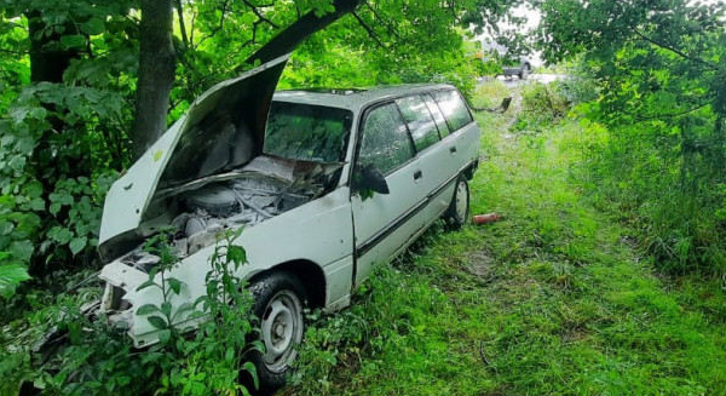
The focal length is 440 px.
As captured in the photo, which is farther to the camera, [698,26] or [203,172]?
[698,26]

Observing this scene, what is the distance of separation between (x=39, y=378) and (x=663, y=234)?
5.22m

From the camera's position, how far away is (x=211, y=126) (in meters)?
3.11

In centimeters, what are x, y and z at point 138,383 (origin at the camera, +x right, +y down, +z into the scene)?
(-118, 97, 224)

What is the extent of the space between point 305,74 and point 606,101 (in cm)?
381

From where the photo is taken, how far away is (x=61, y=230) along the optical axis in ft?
8.80

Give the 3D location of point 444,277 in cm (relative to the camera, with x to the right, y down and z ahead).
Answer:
(74, 73, 418)

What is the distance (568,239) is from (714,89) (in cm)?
184

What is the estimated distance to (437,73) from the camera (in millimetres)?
8489

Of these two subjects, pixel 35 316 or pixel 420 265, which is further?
pixel 420 265

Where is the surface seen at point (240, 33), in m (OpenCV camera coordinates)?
(-1.38, -1.84, 4.72)

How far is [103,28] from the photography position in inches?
101

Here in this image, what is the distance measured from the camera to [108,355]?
85.2 inches

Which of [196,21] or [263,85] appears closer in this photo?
[263,85]

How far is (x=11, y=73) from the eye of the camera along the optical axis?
3709 mm

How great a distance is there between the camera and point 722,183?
4699mm

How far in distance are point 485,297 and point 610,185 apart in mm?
3228

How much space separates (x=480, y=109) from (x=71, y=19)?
412 inches

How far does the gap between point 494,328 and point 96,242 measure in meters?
2.90

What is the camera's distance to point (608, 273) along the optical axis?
4.30 m

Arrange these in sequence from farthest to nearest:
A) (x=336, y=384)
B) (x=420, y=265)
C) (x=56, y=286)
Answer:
(x=420, y=265) > (x=56, y=286) > (x=336, y=384)

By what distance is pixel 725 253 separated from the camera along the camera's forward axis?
409 centimetres

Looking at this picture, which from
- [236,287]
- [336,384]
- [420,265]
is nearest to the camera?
[236,287]
